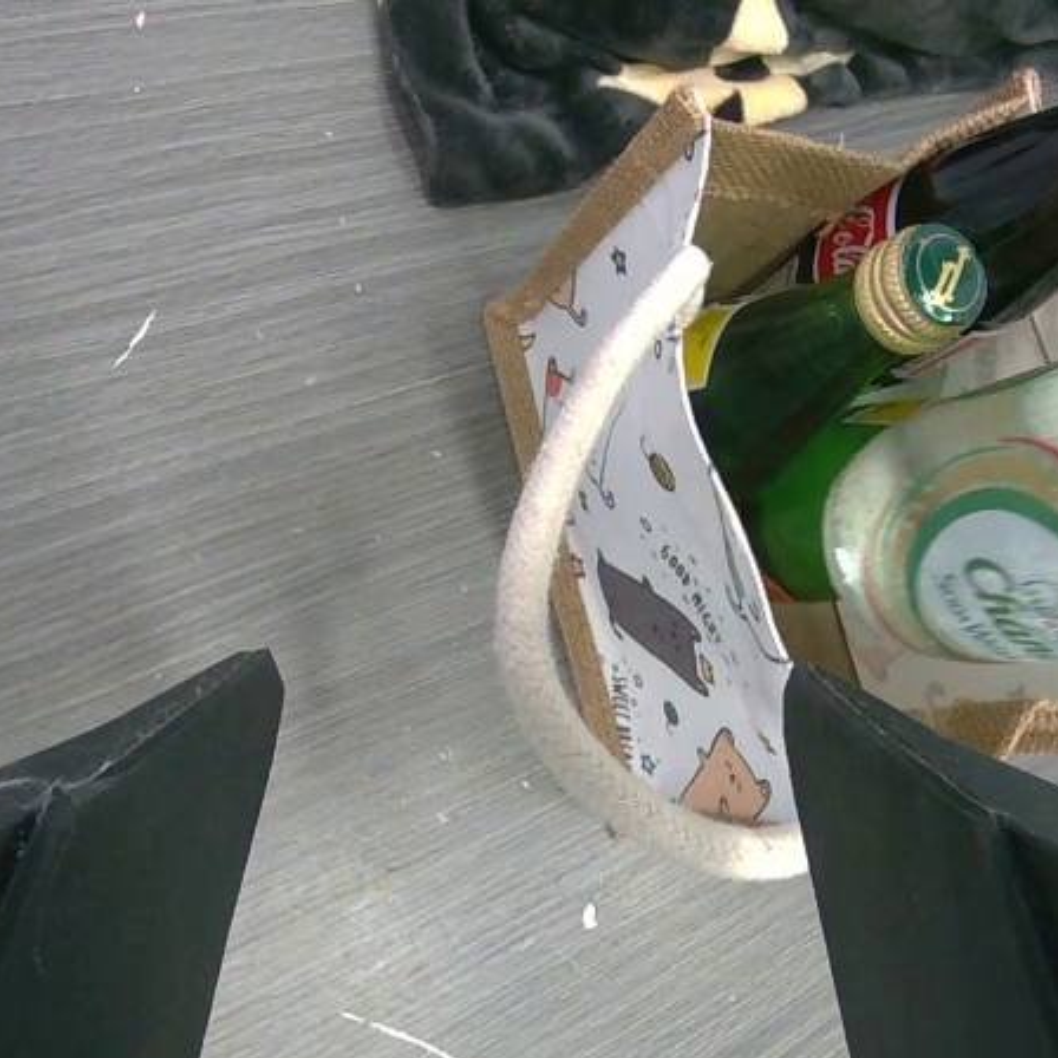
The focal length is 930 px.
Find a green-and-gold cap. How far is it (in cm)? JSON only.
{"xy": [917, 289], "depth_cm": 20.7}
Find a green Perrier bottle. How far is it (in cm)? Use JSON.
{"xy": [775, 364], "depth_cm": 25.1}
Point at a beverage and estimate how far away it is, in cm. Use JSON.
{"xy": [1045, 190], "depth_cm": 23.0}
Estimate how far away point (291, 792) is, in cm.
32.2
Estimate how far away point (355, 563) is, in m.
0.341
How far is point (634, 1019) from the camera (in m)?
0.356
